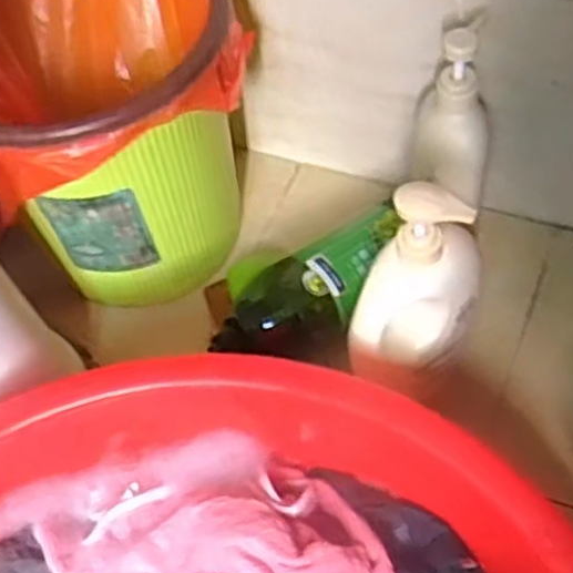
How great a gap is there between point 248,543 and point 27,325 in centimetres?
28.2

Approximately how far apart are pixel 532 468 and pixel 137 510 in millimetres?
351

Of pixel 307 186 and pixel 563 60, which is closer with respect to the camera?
pixel 563 60

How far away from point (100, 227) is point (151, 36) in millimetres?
195

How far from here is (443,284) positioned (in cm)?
63.0

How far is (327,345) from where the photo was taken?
732 mm

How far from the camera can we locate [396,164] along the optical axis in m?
0.870

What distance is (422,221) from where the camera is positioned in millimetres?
580

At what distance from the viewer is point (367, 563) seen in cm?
55.9

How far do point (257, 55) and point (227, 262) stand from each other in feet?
0.707

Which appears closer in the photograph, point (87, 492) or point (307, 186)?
point (87, 492)

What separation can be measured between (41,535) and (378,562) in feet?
0.831

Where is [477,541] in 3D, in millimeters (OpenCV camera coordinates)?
(132, 177, 551)

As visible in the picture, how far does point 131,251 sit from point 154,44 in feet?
0.649

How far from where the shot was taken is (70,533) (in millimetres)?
606

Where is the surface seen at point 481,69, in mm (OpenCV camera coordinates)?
(180, -201, 750)

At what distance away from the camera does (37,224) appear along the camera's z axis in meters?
0.736

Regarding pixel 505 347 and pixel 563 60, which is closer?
pixel 563 60

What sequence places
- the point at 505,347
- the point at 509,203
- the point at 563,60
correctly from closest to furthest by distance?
the point at 563,60 → the point at 505,347 → the point at 509,203

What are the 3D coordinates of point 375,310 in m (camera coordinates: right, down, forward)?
(0.070, 0.019, 0.638)

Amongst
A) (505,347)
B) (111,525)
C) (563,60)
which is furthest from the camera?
(505,347)

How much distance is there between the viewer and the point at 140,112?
61.5 cm

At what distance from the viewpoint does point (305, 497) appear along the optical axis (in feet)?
1.921
